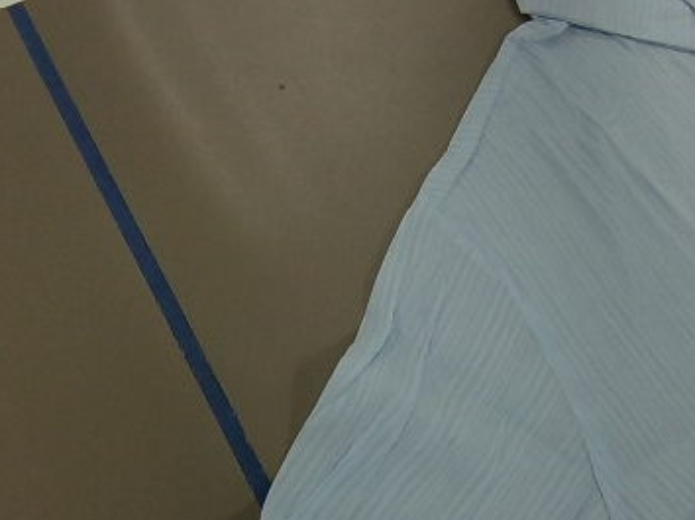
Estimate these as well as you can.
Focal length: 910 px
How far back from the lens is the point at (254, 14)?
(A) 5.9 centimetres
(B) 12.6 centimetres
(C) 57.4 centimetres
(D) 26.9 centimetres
(C) 57.4 centimetres
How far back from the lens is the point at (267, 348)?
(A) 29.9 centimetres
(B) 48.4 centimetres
(B) 48.4 centimetres
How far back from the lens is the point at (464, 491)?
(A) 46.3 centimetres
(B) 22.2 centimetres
(A) 46.3 centimetres
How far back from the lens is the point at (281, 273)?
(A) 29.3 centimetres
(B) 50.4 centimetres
(B) 50.4 centimetres
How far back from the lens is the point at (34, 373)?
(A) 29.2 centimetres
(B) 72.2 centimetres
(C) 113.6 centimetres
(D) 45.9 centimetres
(D) 45.9 centimetres
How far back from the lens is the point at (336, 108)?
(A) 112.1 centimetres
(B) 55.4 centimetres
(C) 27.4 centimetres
(B) 55.4 centimetres
